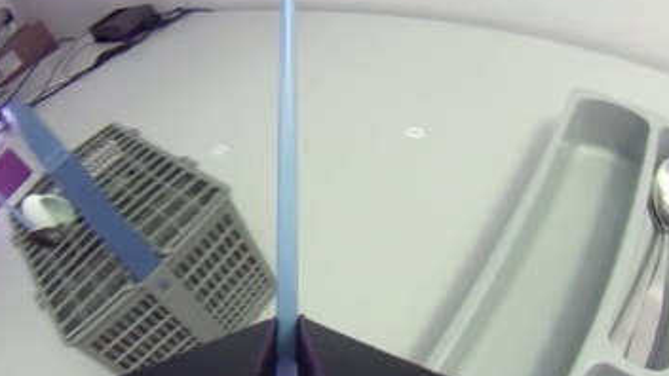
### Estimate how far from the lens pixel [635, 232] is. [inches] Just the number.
9.7

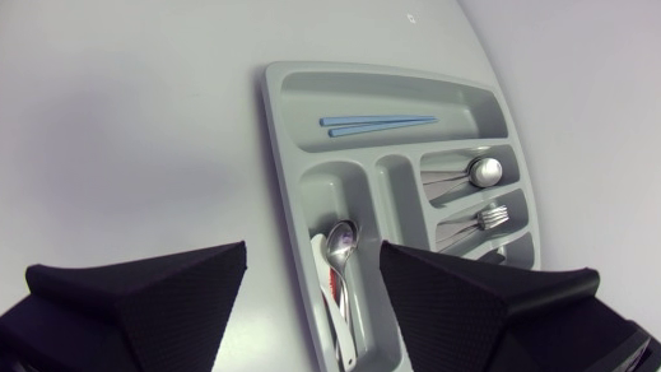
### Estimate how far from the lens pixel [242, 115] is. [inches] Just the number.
9.0

